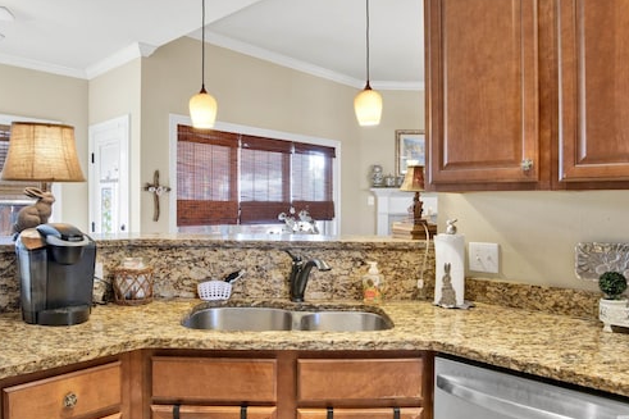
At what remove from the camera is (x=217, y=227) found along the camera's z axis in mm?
4586

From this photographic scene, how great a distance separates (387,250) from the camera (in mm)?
1934

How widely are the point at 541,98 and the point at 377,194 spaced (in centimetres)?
467

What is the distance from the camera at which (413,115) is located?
629 cm

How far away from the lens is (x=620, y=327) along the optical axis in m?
1.47

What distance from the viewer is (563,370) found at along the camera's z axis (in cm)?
116

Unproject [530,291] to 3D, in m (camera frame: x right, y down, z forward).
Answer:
(0.78, 0.29, 1.75)

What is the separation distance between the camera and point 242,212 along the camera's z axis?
4.79 metres

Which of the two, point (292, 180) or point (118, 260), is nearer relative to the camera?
point (118, 260)

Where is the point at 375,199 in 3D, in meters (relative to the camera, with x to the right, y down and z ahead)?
(0.79, -0.14, 6.16)

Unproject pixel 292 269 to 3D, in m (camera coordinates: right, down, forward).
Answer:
(-0.09, 0.24, 1.88)

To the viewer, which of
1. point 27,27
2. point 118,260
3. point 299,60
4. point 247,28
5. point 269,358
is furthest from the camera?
point 299,60

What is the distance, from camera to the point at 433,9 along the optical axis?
1659 mm

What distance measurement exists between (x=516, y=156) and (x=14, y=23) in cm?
367

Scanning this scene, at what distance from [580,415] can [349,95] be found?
5.18m

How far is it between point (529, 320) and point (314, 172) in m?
4.17

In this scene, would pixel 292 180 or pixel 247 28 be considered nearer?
pixel 247 28

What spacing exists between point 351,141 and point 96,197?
310 centimetres

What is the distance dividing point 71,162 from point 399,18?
10.0 ft

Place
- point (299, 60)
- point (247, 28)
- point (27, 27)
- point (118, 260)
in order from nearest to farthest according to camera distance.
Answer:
point (118, 260) → point (27, 27) → point (247, 28) → point (299, 60)

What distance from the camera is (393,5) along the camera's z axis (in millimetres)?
3701

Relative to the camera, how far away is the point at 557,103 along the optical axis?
4.66 ft
